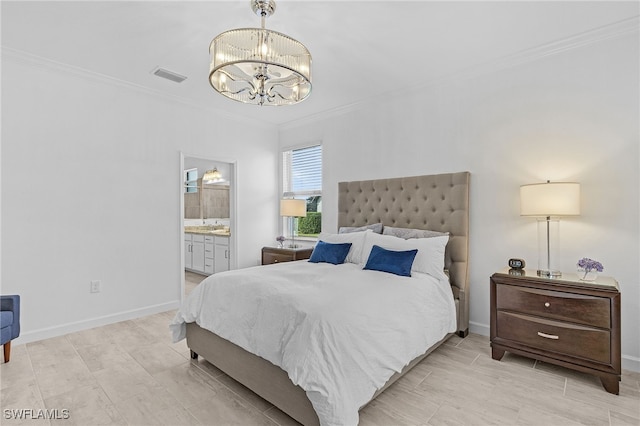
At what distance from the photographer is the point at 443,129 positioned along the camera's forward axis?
11.8ft

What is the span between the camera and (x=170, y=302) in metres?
4.12

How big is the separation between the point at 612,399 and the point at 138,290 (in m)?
4.39

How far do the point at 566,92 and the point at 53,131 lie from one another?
481 cm

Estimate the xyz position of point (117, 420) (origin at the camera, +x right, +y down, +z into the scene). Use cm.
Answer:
(-118, 121, 190)

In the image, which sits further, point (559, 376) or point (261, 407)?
point (559, 376)

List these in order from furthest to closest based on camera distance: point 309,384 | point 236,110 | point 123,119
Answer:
point 236,110, point 123,119, point 309,384

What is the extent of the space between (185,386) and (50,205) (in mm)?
2337

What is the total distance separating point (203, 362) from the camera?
2.64 metres

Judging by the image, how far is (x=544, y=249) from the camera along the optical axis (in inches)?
116

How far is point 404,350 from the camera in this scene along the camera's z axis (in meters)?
2.13

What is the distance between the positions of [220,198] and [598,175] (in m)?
6.32

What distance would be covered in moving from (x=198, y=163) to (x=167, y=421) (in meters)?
5.80

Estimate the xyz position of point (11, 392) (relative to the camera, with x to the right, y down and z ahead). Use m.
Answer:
(-2.07, 1.20, 2.19)

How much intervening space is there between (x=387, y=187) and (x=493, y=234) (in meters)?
1.27

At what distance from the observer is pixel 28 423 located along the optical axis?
6.15ft

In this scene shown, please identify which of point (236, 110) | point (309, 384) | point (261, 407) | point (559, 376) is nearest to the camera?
point (309, 384)

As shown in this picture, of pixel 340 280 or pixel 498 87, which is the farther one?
pixel 498 87

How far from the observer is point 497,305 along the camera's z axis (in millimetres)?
2729

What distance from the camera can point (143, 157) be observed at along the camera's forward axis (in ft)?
12.7

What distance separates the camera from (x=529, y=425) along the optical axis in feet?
6.12

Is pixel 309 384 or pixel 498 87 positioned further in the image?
pixel 498 87

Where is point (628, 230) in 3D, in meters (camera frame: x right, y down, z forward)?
(2.43, 0.14, 2.57)
